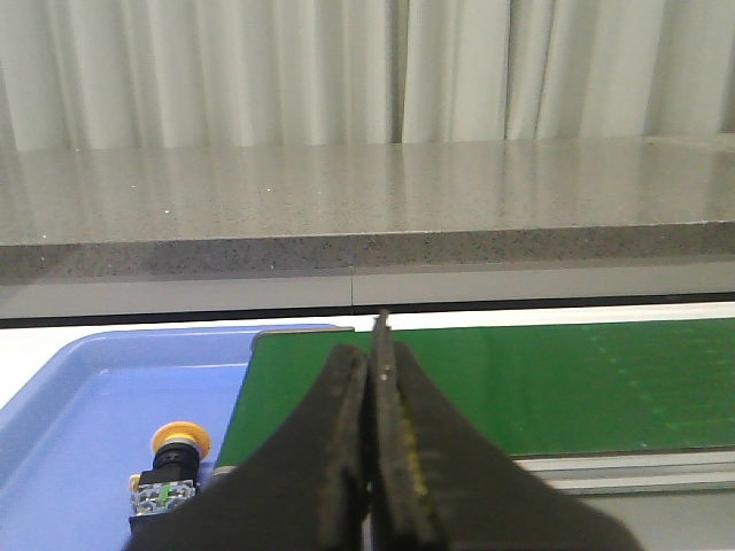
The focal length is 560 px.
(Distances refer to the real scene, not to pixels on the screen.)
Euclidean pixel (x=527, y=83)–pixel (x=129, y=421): 86.1 centimeters
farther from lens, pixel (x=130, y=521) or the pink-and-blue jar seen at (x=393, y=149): Pink-and-blue jar not found
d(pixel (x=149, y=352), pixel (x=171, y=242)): 11.5 centimeters
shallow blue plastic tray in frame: Yes
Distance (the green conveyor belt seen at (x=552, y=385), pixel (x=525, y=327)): 7.6 centimeters
